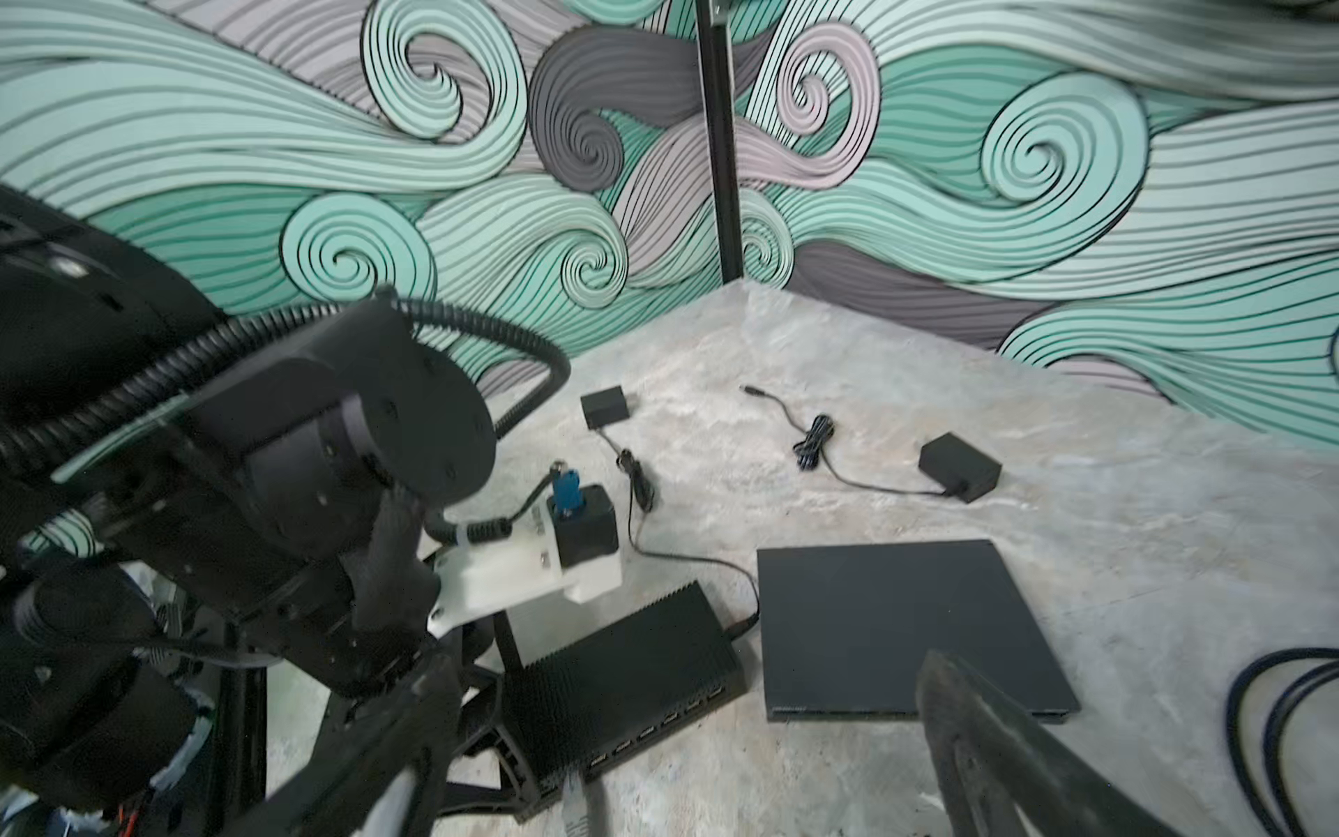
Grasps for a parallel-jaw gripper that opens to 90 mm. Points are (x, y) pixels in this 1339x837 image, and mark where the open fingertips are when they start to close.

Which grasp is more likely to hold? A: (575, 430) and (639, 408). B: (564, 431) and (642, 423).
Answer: A

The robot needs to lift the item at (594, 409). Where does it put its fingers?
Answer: [[575, 432], [629, 395]]

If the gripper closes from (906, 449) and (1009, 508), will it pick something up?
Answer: Yes

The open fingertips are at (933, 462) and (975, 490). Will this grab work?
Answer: No

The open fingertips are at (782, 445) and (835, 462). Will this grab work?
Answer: Yes

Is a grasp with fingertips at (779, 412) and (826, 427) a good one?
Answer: No

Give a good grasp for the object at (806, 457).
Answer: [[794, 428], [837, 471]]

